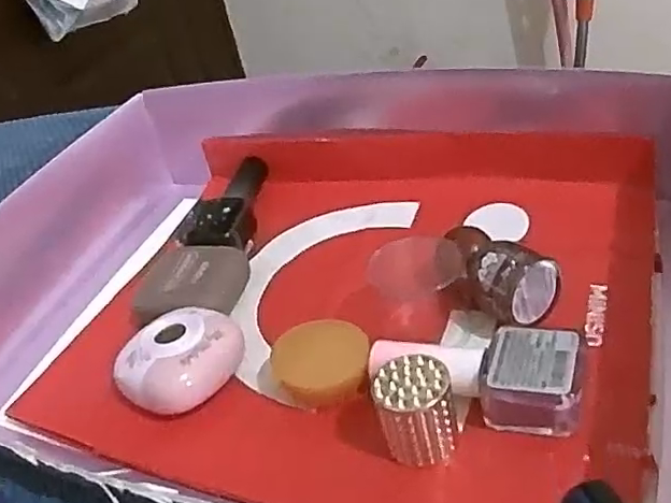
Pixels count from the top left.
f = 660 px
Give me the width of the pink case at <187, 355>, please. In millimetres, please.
52 millimetres

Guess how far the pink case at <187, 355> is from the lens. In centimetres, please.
25.1 centimetres

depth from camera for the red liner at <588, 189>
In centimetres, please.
29.7 centimetres

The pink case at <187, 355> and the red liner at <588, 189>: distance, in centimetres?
20.6 centimetres

